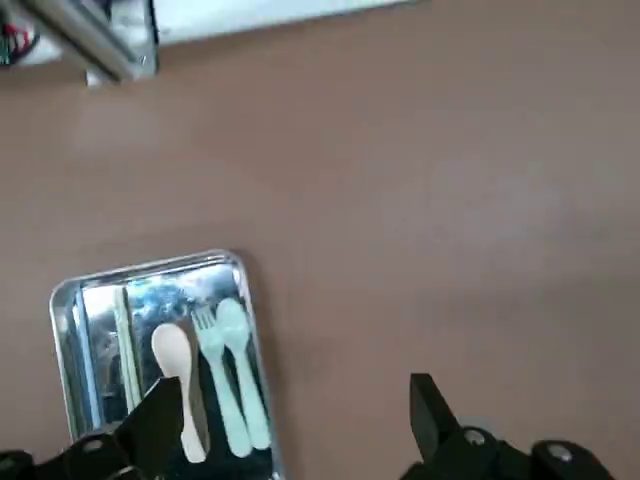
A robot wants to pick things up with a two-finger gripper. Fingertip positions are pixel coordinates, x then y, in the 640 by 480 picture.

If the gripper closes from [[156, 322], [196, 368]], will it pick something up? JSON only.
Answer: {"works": true}

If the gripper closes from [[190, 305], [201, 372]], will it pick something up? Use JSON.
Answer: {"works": false, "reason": "slips"}

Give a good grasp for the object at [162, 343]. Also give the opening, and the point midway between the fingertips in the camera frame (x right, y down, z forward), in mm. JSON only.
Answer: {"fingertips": [[160, 314], [192, 374]], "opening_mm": 71, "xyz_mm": [-153, 109, 408]}

